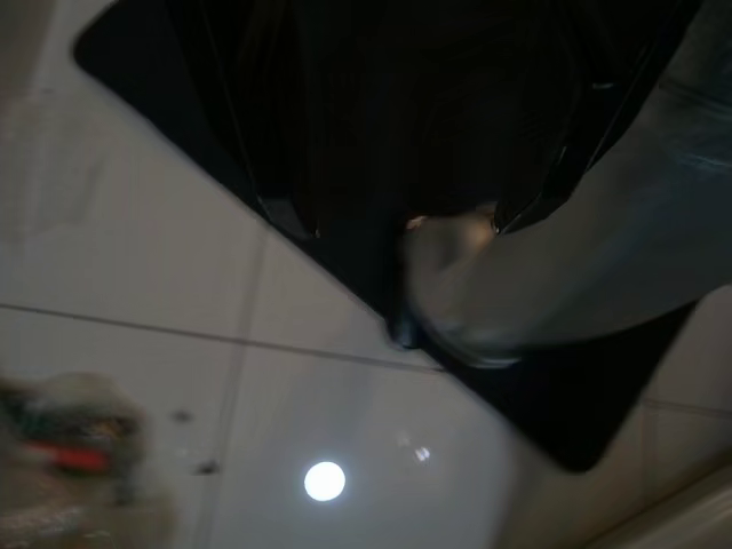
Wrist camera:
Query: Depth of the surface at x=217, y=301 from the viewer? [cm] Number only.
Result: 63.5
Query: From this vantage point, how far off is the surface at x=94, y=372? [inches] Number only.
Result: 23.4
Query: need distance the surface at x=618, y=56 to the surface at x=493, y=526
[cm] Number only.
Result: 66.1
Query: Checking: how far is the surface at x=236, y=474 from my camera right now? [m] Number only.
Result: 0.585
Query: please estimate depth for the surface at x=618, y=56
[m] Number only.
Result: 0.065
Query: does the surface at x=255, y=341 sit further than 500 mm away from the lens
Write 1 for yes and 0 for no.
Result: 1
